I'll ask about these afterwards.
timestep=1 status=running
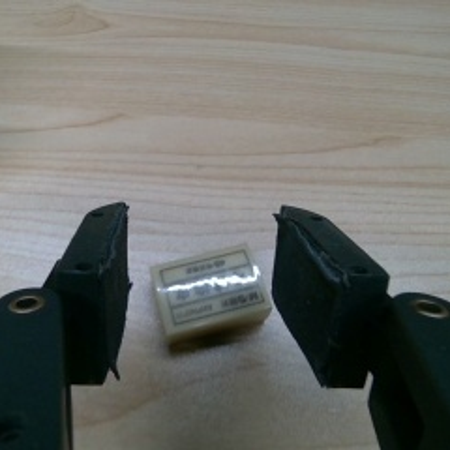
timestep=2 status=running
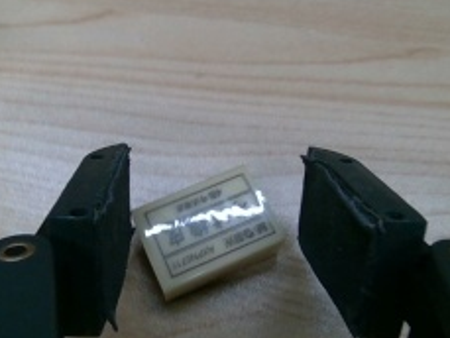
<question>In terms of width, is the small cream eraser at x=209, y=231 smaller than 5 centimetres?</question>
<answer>Yes.</answer>
